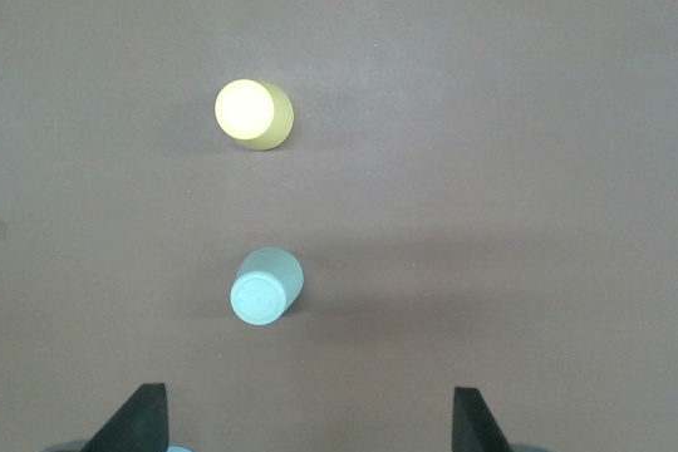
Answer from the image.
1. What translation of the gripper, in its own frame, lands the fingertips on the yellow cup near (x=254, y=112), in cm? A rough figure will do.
7 cm left, 13 cm up, 31 cm forward
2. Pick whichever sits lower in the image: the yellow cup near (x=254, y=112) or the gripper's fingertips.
the gripper's fingertips
